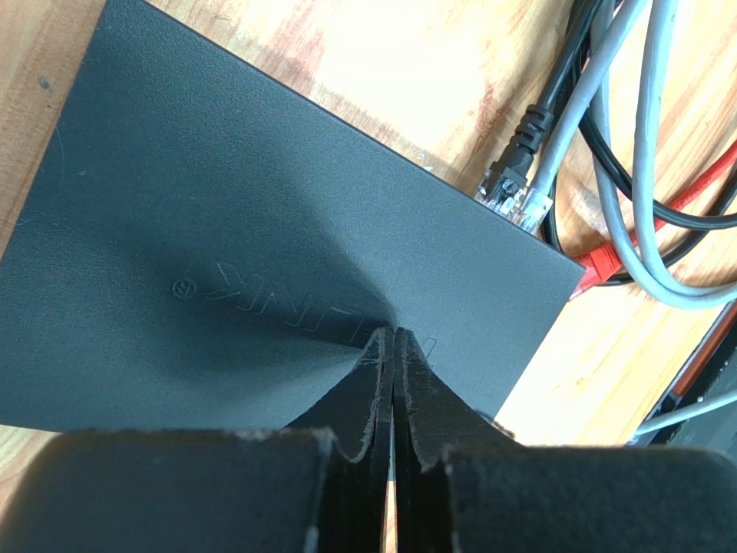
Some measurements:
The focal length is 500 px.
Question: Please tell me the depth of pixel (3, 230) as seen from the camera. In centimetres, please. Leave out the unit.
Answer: 13

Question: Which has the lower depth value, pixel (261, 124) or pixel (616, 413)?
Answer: pixel (261, 124)

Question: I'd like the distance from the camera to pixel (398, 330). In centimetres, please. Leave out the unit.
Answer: 14

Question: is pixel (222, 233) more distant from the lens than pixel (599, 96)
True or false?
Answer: false

